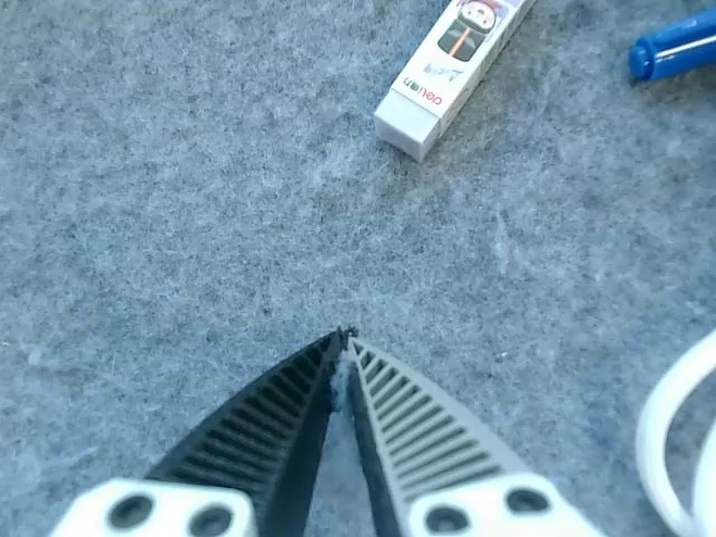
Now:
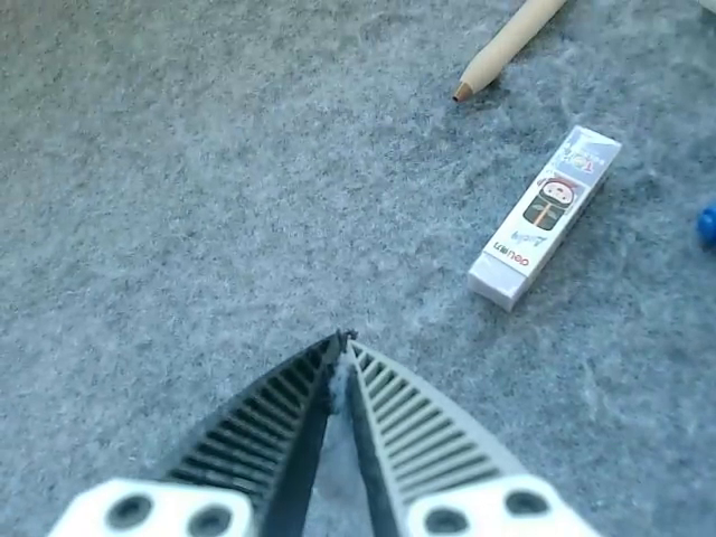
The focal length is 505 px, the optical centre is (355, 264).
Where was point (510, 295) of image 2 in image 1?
[421, 141]
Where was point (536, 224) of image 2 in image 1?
[452, 54]
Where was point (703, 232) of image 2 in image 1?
[634, 65]
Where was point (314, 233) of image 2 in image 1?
[198, 75]
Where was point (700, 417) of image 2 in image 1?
[609, 265]
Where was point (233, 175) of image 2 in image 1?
[91, 2]
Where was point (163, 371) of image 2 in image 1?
[29, 246]
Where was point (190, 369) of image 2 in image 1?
[60, 242]
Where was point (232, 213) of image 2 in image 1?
[93, 51]
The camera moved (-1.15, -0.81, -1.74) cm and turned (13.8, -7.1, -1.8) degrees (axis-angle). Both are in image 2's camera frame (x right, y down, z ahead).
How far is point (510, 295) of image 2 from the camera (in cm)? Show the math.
Match in image 1: (421, 141)
Lens distortion: small
Corrected for the turn = (421, 141) rotated by (-13.8, 7.1, 1.8) degrees = (485, 267)
Parallax in y = 267 − 295 = -28 px
Pixels from centre = 267 − 264 = 3 px
Depth = (focal length × move down − pixels from centre × move ahead) / parallax = (505 × (-0.81) − 3 × (-1.74)) / (-28) = (-409.05 − (-5.22)) / (-28) = -403.83 / (-28) = 14.4 cm
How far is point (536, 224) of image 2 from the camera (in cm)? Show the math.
Match in image 1: (452, 54)
Lens distortion: small
Corrected for the turn = (452, 54) rotated by (-13.8, 7.1, 1.8) degrees = (515, 186)
Parallax in y = 186 − 224 = -38 px
Pixels from centre = 186 − 264 = -78 px
Depth = (focal length × move down − pixels from centre × move ahead) / parallax = (505 × (-0.81) − (-78) × (-1.74)) / (-38) = (-409.05 − 135.72) / (-38) = -544.77 / (-38) = 14.3 cm
